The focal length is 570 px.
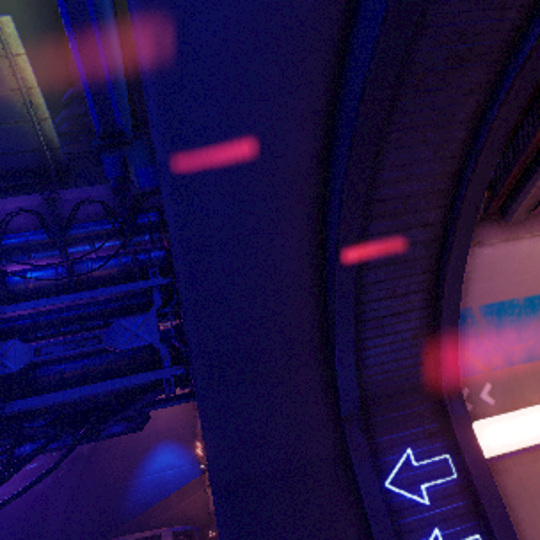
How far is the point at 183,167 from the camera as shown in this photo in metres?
8.22

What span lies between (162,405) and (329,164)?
8.04m

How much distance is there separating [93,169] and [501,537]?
11.3m

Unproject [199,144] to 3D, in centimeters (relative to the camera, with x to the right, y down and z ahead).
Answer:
(-97, -179, 793)

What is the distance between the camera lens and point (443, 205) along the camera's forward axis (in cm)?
939

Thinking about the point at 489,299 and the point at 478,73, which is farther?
the point at 489,299

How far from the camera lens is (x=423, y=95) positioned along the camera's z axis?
288 inches

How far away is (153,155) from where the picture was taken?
27.8 feet

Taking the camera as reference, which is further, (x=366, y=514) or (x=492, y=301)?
(x=492, y=301)

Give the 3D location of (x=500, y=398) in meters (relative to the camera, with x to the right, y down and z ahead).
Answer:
(4.89, 2.67, 12.07)

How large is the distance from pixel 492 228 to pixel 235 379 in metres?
5.71

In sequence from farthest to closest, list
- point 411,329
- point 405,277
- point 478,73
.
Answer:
point 411,329
point 405,277
point 478,73

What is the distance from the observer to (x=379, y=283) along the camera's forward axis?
10327mm

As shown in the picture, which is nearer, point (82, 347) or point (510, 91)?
point (510, 91)

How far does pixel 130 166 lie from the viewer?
8.48m

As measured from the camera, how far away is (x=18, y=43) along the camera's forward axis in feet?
33.2

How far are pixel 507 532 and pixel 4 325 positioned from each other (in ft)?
36.3

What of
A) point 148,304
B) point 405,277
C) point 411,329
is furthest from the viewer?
point 148,304

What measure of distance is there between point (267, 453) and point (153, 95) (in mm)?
7008

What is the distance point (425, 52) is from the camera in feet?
21.7

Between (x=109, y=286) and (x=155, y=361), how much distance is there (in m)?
2.00

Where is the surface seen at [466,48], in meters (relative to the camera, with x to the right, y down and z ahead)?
(2.47, -2.78, 6.71)

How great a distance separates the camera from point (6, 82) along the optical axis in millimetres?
10861
